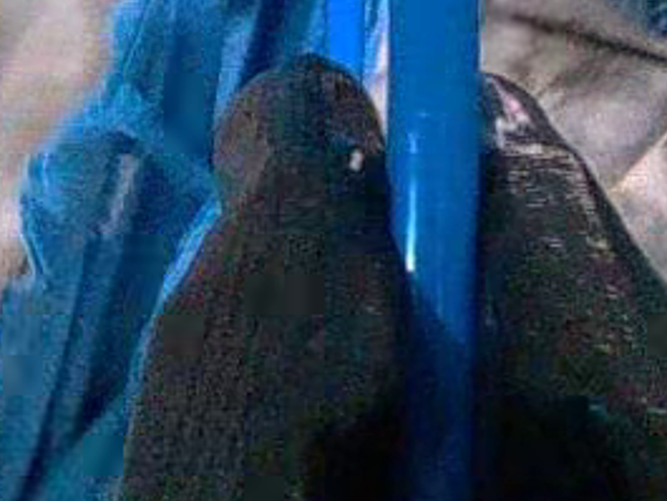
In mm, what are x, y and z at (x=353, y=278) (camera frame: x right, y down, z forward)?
(1, 2, 65)

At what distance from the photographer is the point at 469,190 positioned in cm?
7.1

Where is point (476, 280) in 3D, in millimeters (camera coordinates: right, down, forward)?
(10, 2, 70)

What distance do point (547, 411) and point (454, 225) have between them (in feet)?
0.048

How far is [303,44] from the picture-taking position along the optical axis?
0.167 metres

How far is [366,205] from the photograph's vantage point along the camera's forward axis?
0.232ft

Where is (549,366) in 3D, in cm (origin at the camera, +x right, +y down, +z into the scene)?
(1.3, 0.7, 6.2)

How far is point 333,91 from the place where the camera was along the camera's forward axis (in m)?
0.082

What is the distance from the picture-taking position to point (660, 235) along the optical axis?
1161 millimetres

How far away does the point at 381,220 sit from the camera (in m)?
0.070

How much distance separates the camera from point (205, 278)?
0.066 m

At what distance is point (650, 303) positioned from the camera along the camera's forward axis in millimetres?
66

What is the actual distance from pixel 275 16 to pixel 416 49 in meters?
0.092

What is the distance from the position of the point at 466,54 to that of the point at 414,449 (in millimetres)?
29

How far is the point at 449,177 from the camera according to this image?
0.232 ft
